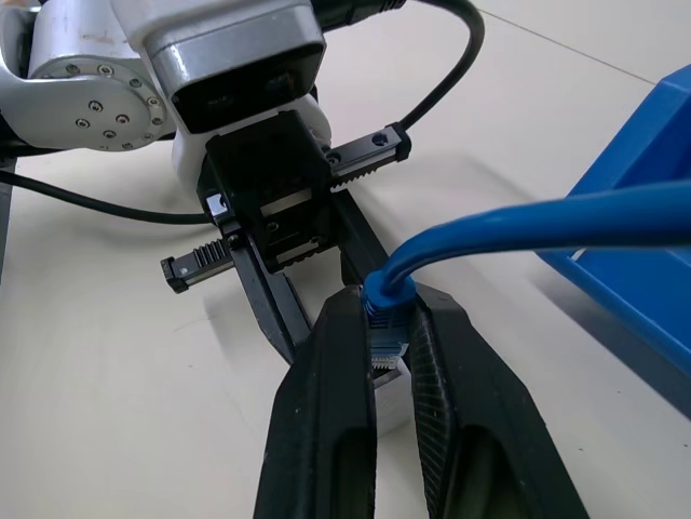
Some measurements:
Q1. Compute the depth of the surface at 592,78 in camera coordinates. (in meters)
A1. 0.28

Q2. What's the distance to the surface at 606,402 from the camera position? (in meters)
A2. 0.15

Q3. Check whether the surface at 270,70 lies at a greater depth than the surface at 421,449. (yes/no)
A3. yes

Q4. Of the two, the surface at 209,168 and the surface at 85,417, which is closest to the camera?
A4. surface at 209,168

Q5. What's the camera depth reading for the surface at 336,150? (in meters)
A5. 0.16

